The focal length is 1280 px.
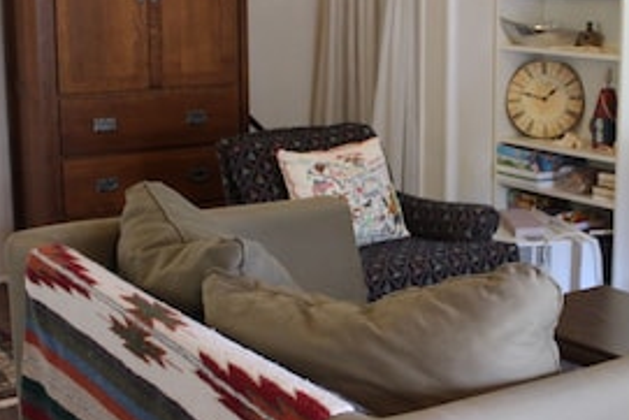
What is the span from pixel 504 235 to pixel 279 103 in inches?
68.8

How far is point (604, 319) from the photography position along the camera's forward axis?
3605mm

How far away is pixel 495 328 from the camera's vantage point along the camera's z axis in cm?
204

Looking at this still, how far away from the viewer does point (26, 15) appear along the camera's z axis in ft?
16.9

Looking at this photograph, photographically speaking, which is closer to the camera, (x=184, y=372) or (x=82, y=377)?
(x=184, y=372)

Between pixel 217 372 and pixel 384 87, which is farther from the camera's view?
pixel 384 87

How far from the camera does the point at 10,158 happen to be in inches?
222

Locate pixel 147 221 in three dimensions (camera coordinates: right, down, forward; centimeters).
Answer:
(-36, 2, 287)

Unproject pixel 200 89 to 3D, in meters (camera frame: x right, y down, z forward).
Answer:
(-0.47, -0.50, 5.38)

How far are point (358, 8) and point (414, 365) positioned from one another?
390 cm

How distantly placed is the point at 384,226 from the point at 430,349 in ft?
8.20

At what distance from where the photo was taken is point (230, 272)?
8.28 feet

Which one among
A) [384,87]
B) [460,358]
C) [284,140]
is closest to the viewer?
[460,358]

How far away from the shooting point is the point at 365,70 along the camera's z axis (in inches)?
227

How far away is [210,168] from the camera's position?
18.0 feet

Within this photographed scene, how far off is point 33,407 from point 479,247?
1.93 meters

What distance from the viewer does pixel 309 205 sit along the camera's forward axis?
358 centimetres

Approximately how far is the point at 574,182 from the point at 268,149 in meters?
1.35

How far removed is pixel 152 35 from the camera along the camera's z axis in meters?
5.24

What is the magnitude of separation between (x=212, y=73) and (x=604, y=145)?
165 centimetres

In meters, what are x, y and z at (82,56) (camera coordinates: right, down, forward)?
(-0.91, -0.60, 5.14)

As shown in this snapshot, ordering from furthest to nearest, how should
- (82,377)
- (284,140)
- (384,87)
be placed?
(384,87) → (284,140) → (82,377)

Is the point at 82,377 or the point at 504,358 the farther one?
the point at 82,377
